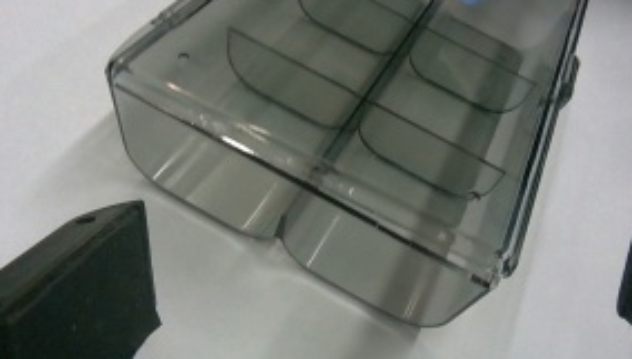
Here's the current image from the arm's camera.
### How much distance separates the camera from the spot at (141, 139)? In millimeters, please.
154 mm.

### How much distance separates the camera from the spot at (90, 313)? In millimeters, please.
72 mm.

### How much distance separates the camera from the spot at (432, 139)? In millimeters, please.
213 mm.

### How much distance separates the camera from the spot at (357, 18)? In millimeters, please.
253 mm.

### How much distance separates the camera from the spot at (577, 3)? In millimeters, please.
222 mm.

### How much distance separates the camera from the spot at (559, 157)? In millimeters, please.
224 mm.

